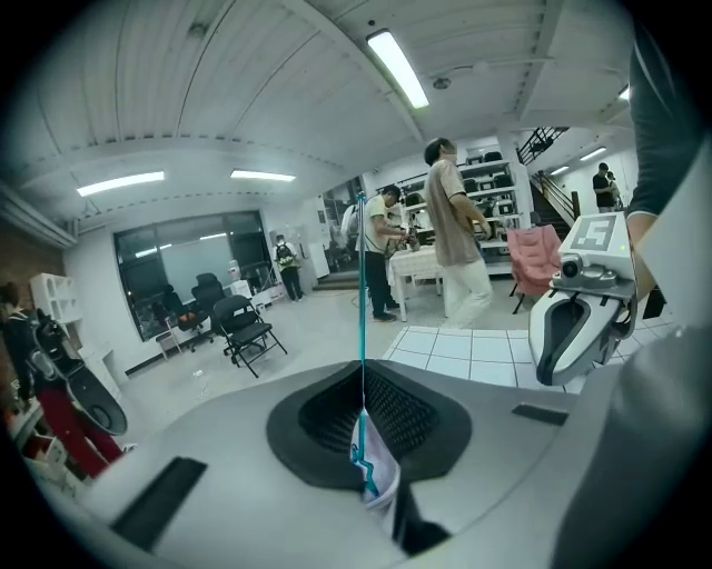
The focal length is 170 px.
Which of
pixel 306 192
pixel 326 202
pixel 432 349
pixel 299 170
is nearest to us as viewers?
pixel 432 349

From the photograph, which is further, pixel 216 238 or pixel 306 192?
pixel 306 192

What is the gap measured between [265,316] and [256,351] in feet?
4.97

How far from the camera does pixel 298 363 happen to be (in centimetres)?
159.6

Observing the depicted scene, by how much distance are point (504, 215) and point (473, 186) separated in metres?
0.68

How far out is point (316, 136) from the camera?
2.20 metres

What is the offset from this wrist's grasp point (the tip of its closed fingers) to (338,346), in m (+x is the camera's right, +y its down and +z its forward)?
(-0.235, 0.689, 1.690)

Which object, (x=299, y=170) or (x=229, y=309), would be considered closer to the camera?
(x=229, y=309)

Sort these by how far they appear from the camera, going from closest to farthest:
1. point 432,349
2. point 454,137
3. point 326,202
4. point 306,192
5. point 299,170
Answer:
1. point 432,349
2. point 454,137
3. point 299,170
4. point 306,192
5. point 326,202

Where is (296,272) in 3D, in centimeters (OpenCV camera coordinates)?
(-146.1, -16.8, 378.7)

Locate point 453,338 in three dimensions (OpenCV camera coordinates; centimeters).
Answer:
(18.6, 11.6, 29.7)

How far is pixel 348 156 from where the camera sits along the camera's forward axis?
3.10 m

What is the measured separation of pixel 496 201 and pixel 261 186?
4783 mm

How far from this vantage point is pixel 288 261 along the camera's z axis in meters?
3.53

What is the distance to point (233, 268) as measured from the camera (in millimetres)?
3057

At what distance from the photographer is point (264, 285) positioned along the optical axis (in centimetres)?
419.5

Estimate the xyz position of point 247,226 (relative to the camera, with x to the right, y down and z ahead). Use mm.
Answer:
(-2957, -1433, 3878)

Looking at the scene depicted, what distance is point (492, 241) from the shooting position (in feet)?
7.90

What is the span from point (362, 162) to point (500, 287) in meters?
3.76

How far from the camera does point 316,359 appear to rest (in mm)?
1630

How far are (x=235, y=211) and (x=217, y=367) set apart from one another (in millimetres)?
3764

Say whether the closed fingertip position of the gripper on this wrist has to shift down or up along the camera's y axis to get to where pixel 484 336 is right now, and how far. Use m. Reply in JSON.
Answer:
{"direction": "down", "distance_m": 0.055}

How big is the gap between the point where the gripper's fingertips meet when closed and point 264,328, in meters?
1.86

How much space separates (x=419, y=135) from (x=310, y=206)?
401.4 cm

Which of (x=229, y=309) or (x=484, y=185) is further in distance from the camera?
(x=484, y=185)

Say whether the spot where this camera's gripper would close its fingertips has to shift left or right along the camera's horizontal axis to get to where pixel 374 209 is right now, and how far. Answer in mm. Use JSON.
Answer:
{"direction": "right", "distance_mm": 149}

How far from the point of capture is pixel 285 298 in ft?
14.02
